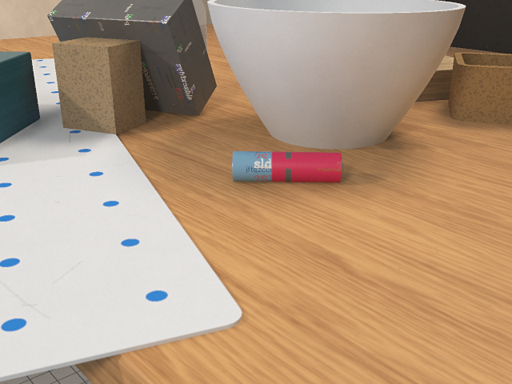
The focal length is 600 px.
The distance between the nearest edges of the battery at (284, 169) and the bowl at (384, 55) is 0.04 m.
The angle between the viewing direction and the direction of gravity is 69°.
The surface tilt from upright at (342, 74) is 23°.
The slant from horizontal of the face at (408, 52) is 71°.
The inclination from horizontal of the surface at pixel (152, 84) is 62°.
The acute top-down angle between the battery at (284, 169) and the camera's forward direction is 88°.
